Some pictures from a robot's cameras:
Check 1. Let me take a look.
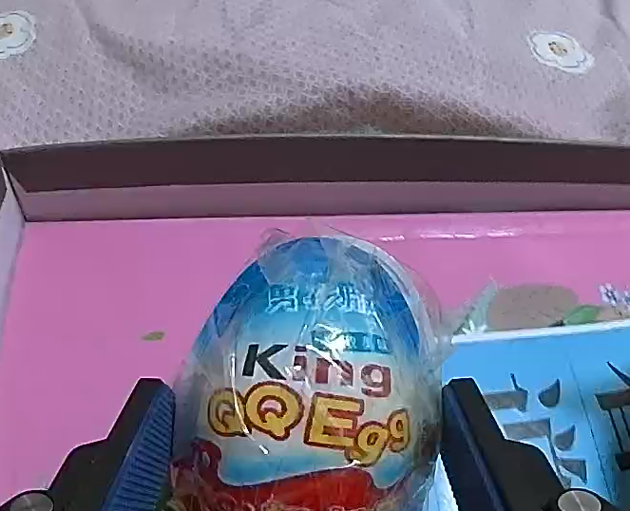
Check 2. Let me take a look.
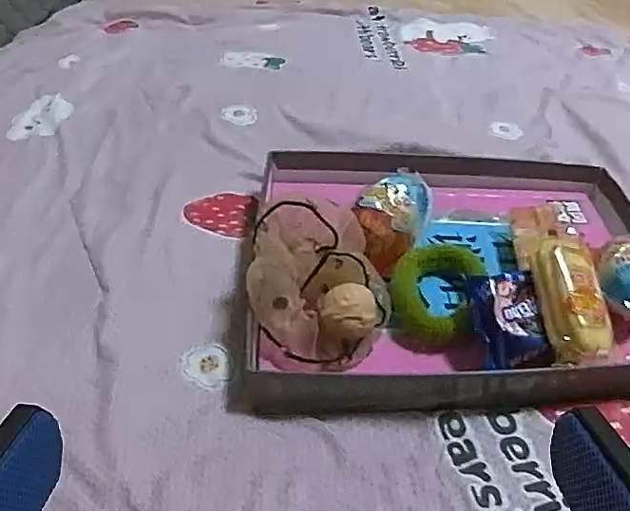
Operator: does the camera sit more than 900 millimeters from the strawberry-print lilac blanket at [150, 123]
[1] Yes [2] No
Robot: [2] No
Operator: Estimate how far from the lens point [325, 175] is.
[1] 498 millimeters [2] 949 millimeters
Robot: [1] 498 millimeters
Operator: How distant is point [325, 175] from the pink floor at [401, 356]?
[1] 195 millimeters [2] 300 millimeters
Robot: [1] 195 millimeters
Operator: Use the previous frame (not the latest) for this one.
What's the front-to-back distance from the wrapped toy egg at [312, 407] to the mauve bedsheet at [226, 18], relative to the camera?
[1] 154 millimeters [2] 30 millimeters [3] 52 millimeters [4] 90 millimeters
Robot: [1] 154 millimeters
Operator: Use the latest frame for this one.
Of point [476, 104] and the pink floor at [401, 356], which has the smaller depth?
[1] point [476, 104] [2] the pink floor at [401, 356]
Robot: [2] the pink floor at [401, 356]
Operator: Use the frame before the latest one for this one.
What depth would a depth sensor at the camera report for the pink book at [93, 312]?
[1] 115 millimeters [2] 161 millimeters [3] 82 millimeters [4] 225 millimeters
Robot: [2] 161 millimeters
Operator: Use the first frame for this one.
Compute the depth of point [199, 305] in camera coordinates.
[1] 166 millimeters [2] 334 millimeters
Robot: [1] 166 millimeters
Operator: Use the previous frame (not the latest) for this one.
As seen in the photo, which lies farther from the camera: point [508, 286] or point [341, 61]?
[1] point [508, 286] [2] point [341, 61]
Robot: [2] point [341, 61]
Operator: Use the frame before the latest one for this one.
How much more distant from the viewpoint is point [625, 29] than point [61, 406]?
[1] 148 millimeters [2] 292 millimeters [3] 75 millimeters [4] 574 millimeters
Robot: [1] 148 millimeters
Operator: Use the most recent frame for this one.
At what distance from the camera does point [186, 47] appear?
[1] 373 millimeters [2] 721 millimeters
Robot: [2] 721 millimeters
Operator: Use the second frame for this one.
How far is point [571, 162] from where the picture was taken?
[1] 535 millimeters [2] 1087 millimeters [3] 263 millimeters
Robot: [1] 535 millimeters
